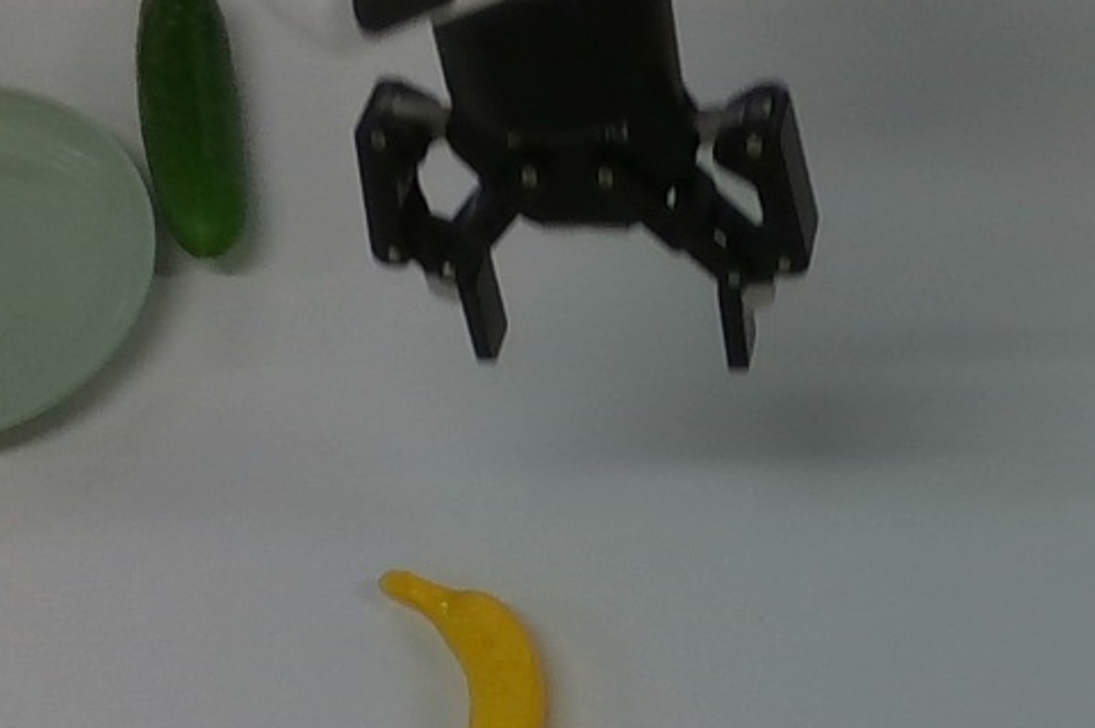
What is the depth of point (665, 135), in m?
0.644
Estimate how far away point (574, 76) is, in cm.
60.4
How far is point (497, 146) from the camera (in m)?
0.657
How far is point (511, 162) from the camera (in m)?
0.654
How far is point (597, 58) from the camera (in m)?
0.602
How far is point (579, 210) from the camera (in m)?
0.671
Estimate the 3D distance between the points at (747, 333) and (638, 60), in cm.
12.2
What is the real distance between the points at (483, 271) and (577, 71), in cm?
12.6
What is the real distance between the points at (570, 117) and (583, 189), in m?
0.052
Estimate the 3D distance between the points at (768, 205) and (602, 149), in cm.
5.6
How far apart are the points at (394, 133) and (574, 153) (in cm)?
5.9
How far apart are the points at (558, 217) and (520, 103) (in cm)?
6.8
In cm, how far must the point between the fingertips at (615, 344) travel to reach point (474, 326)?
5.0
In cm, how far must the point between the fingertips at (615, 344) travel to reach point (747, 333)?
5.3
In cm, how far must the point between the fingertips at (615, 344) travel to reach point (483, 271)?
5.3
